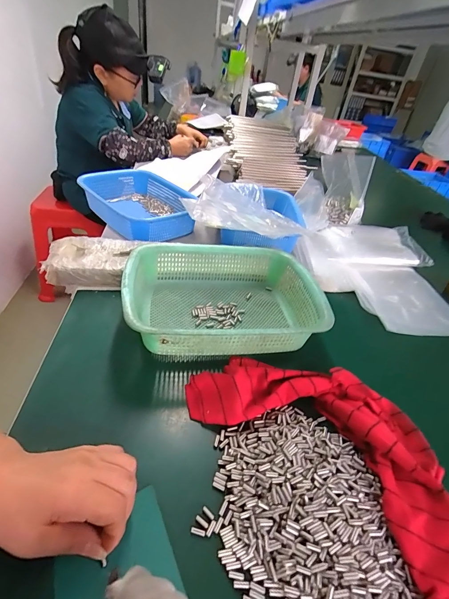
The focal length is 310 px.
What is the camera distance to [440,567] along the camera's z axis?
26.2 cm

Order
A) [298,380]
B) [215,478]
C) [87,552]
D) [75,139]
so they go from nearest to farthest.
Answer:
[87,552], [215,478], [298,380], [75,139]

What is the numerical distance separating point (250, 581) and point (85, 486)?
0.162m

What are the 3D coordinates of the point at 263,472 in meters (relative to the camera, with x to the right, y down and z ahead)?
(0.041, 0.181, 0.322)

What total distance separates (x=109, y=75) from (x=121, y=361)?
997 millimetres

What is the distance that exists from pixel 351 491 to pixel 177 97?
2024 millimetres

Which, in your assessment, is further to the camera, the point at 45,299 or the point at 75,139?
the point at 45,299

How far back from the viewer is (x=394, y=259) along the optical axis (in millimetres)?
747

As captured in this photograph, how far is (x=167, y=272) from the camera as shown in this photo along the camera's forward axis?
54.9cm

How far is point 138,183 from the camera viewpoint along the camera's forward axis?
32.51 inches

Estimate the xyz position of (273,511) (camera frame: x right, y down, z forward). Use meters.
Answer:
(0.047, 0.204, 0.296)

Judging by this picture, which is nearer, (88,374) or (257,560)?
(257,560)

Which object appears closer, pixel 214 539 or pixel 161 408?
pixel 214 539

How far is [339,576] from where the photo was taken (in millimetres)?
260

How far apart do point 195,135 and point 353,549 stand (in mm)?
1434

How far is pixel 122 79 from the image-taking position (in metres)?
0.984

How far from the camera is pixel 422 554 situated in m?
0.268

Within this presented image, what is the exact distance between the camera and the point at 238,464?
0.330 meters

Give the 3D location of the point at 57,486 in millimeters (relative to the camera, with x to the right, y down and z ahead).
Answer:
(-133, 149, 245)

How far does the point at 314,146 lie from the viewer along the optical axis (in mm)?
1494

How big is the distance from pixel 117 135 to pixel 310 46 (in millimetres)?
959

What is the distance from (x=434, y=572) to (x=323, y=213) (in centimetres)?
77.7

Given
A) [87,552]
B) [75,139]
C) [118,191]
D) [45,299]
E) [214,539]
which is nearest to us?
[87,552]
